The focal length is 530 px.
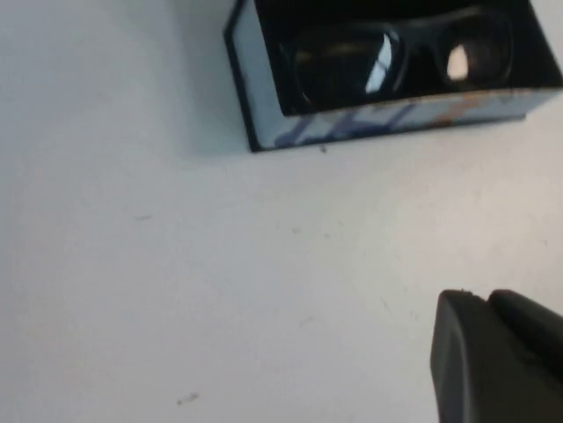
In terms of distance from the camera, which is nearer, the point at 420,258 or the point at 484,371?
the point at 484,371

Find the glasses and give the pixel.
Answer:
(405, 57)

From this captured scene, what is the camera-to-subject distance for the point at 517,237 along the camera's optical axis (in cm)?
27.1

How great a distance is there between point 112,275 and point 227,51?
4.91 inches

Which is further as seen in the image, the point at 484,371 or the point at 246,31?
the point at 246,31

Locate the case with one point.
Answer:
(387, 119)

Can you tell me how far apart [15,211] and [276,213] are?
10.8 cm

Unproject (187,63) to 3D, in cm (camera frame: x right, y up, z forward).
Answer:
(-4.4, 7.5, 25.7)

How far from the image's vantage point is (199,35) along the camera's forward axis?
265mm

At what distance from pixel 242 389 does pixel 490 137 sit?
0.612 ft

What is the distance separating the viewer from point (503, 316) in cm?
9.8

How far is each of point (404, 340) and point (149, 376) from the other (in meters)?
0.112

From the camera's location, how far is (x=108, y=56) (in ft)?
0.815

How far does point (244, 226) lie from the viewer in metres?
0.237

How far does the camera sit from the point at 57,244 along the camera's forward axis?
0.216 m

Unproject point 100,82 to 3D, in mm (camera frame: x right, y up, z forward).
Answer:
(-81, 62, 243)

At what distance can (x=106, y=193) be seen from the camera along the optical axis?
0.227m

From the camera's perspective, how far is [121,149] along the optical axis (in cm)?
23.5
